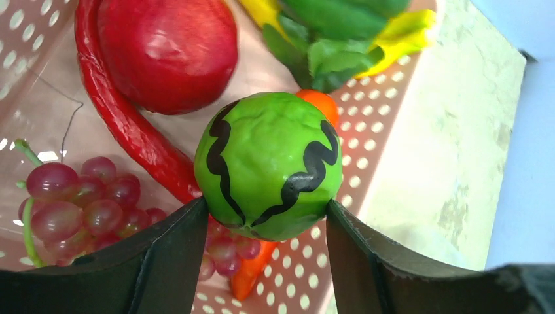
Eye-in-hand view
> What's the minimum gripper opening that fits around the green round fruit at pixel [268, 155] (centimeters)? Format: JSON
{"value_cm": 6.9}
> Give me the depth of the basket. Answer in centimeters. Format: JSON
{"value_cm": 16.2}
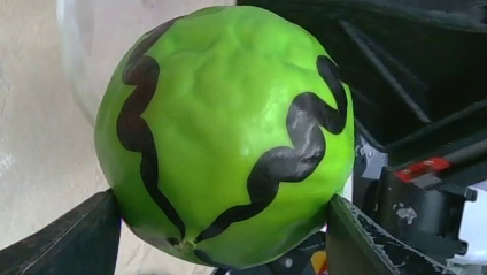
> Give me the depth of the green round fruit. Answer in centimeters. Format: JSON
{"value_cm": 12.0}
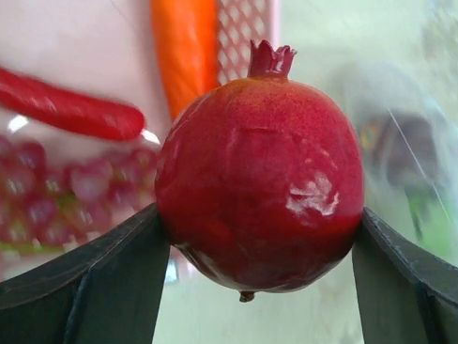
> Give me the depth of the carrot at pixel [184, 18]. Answer in centimeters. Format: JSON
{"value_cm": 26.1}
